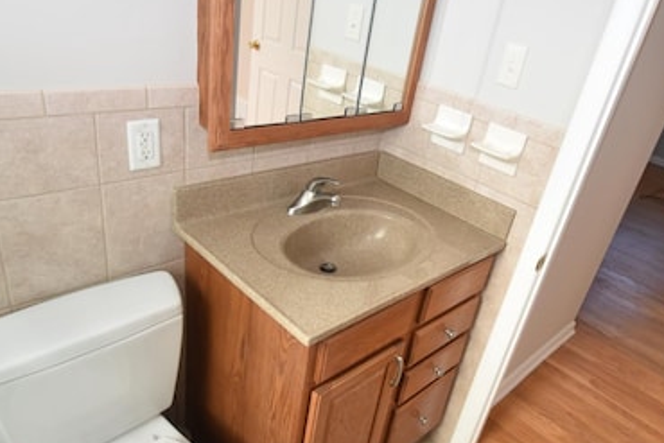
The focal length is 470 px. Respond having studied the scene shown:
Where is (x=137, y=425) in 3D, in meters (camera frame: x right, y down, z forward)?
(-0.47, 0.50, 1.20)

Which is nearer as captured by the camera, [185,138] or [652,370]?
[185,138]

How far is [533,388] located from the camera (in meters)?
2.06

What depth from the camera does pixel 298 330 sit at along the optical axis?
0.94 meters

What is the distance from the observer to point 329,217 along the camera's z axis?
141 centimetres

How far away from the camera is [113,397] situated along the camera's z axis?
109 centimetres

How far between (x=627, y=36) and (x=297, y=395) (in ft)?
3.62

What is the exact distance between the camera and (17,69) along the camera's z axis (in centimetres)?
90

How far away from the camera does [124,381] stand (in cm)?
109

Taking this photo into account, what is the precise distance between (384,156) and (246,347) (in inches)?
31.9

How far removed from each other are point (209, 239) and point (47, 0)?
1.88ft

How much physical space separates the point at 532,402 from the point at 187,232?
5.42 ft

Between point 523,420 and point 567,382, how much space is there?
374mm

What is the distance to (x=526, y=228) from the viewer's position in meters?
1.32

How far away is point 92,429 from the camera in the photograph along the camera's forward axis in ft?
3.62

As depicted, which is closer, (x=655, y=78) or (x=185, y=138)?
(x=185, y=138)

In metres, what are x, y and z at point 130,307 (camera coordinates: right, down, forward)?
(-0.43, 0.19, 1.07)

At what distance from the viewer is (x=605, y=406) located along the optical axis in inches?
79.0

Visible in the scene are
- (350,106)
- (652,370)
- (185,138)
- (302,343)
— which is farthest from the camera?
(652,370)

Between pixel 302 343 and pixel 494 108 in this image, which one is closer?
pixel 302 343

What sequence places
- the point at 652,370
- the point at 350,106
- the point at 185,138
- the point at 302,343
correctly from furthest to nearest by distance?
the point at 652,370, the point at 350,106, the point at 185,138, the point at 302,343

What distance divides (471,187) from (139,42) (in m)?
0.98

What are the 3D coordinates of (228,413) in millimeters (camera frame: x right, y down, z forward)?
(-277, 530, 1337)
